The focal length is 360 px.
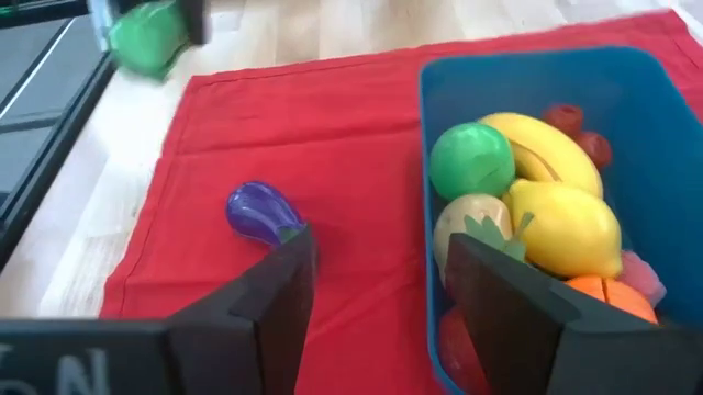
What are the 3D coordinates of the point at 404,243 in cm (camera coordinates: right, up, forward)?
(3.4, -3.0, 22.1)

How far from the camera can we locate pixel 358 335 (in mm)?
192

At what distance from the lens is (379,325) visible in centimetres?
19.3

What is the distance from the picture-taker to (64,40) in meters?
2.242

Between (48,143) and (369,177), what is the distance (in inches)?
11.89

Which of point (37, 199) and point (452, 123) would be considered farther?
point (37, 199)

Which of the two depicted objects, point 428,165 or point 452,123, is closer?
point 428,165

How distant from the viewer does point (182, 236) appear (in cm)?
25.1

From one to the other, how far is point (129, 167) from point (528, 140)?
1.006ft

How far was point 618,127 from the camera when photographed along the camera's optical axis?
20.9 cm

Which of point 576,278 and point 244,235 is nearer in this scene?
point 576,278

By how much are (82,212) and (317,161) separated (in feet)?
0.627

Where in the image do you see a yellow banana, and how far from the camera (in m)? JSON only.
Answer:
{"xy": [539, 143], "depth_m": 0.208}

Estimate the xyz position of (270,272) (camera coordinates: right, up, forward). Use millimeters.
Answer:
(-17, -17, 77)

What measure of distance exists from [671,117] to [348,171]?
7.20 inches

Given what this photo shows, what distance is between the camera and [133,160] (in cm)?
30.2

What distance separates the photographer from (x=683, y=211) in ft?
0.537

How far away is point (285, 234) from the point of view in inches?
8.28
